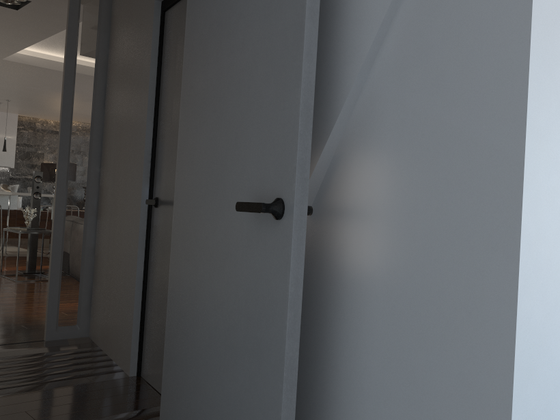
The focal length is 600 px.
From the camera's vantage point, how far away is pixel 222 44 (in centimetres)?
204

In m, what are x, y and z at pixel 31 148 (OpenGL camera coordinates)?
(-4.89, 1.23, -12.72)

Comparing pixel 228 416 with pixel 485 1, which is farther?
pixel 228 416

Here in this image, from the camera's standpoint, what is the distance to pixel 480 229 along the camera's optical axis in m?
1.21

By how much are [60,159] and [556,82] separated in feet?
12.2

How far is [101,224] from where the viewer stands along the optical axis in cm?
429

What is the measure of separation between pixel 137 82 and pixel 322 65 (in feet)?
7.22

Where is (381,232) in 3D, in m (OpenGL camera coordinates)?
(0.26, -0.06, -1.51)

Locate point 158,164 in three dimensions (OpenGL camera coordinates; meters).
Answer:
(-0.66, 0.25, -3.41)

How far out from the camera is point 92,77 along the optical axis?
4392 millimetres

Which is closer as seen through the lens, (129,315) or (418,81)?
(418,81)

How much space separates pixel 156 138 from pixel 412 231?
2325 mm

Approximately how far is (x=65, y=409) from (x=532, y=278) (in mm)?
2419

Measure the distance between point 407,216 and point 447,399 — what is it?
426mm

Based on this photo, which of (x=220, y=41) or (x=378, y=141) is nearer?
(x=378, y=141)

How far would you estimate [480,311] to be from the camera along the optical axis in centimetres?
120

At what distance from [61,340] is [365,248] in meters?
3.29

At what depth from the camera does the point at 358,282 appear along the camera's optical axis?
159cm

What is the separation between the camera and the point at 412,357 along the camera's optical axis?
54.4 inches

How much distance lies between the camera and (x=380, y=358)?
58.7 inches

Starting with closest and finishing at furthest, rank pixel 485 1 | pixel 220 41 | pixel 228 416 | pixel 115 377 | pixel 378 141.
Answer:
pixel 485 1 → pixel 378 141 → pixel 228 416 → pixel 220 41 → pixel 115 377

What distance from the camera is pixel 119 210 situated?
387cm

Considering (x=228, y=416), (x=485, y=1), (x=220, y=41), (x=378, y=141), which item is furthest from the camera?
(x=220, y=41)
